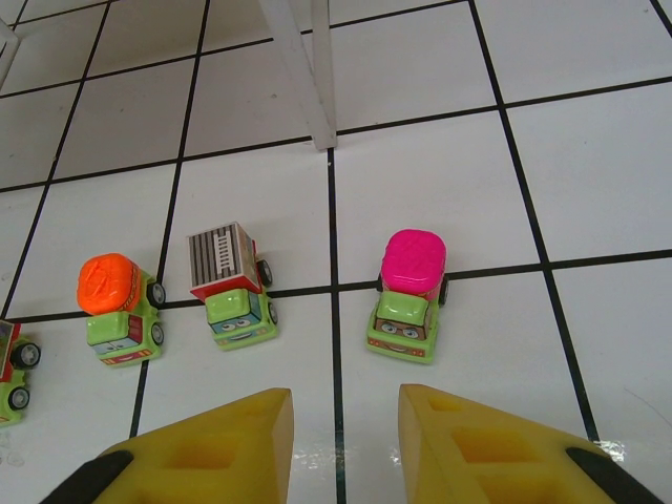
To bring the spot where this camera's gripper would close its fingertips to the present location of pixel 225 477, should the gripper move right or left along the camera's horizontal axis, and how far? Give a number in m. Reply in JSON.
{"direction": "left", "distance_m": 0.018}

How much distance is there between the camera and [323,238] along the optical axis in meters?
0.221

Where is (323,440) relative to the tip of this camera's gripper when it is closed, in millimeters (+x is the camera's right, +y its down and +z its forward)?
(-7, 45, 85)

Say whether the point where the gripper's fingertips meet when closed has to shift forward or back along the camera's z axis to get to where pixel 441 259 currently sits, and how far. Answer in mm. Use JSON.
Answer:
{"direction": "forward", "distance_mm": 77}

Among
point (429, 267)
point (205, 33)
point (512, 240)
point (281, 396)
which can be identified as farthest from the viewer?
point (205, 33)

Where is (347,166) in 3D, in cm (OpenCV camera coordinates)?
(0.6, -5.2, 23.9)

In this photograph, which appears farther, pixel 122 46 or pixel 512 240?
pixel 122 46

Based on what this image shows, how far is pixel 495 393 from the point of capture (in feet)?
0.565

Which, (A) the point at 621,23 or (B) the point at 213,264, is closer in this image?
(B) the point at 213,264

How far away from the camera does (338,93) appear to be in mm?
265

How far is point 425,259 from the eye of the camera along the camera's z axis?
0.170 m

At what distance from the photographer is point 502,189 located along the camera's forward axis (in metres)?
0.213

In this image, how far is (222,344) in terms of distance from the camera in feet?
0.652

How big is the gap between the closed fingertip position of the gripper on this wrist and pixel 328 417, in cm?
9.6

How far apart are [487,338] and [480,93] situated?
145 millimetres

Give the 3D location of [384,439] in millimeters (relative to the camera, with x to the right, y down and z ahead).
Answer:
(21, 77, 173)

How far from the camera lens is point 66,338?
227mm

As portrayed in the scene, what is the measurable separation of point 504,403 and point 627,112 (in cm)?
16.7

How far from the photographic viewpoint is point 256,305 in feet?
0.621

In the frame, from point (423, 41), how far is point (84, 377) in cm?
28.4

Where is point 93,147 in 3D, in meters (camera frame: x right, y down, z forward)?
(-0.171, -0.077, 0.291)

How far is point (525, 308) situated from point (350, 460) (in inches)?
3.98

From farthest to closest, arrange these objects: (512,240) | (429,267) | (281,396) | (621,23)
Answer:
(621,23) > (512,240) > (429,267) > (281,396)

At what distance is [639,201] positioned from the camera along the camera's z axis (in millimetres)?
195

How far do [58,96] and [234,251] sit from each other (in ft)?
0.846

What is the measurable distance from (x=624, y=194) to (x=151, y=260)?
0.251 meters
